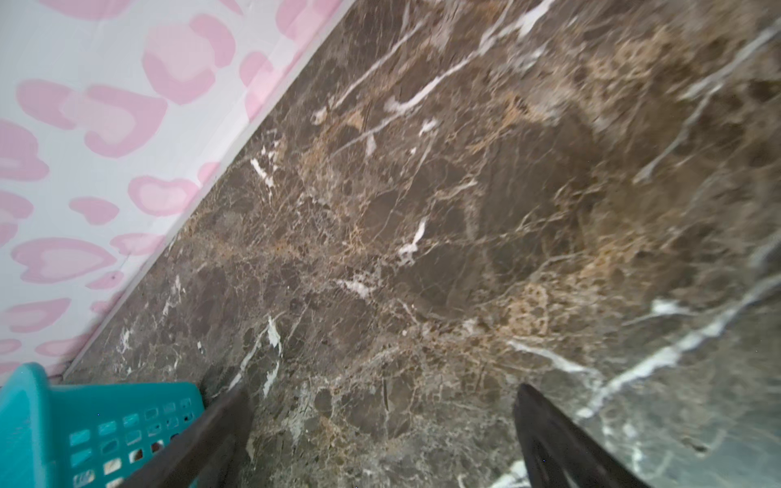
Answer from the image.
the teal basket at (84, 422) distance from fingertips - 0.198 metres
